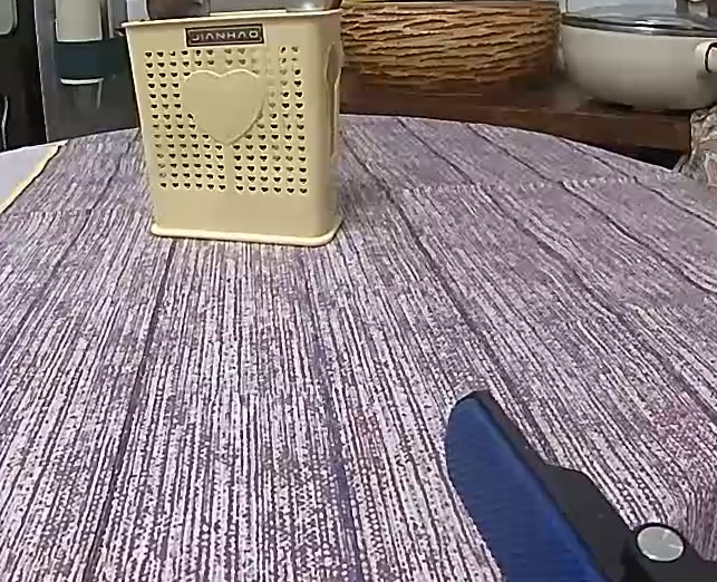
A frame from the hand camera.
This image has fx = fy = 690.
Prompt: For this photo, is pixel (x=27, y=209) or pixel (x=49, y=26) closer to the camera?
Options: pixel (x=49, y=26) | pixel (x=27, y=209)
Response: pixel (x=27, y=209)

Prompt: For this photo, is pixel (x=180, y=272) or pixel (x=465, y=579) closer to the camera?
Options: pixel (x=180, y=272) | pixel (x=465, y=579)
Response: pixel (x=465, y=579)

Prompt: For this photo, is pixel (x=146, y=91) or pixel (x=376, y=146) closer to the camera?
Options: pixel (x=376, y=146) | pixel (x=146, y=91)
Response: pixel (x=146, y=91)

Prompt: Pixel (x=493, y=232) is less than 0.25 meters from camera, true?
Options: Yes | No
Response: No

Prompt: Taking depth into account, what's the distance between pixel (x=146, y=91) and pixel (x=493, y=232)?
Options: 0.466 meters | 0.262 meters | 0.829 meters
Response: 0.262 meters

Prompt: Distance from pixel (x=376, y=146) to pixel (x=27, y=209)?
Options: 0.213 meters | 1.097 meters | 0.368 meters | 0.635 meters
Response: 0.368 meters

